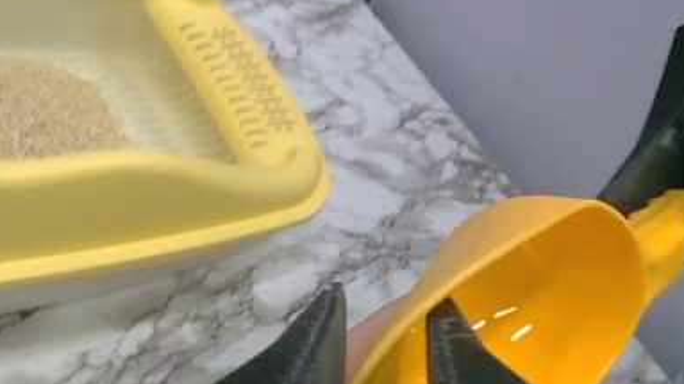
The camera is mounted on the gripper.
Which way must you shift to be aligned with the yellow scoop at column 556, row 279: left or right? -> right
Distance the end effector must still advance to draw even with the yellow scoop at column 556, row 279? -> ~2.9 centimeters
